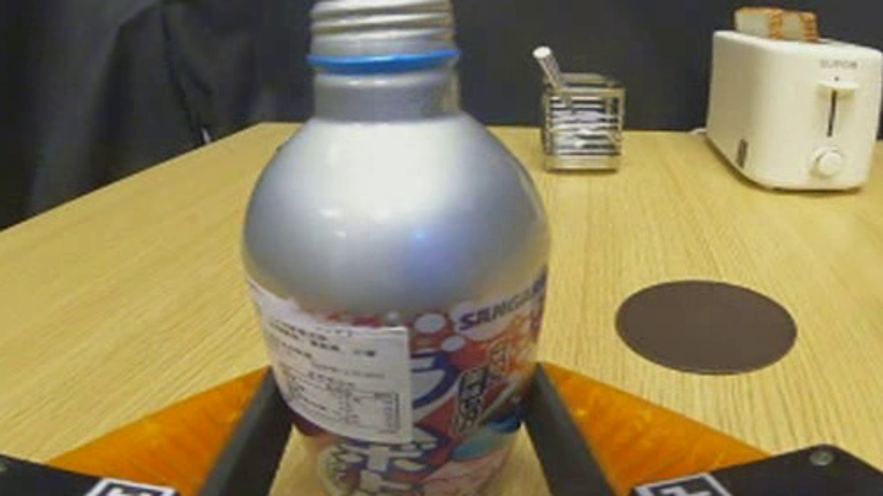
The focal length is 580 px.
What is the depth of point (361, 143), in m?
0.110
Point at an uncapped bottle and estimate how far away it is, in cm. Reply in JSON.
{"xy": [398, 260], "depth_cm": 10.3}
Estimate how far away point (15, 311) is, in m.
0.307
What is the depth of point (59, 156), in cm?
86.5
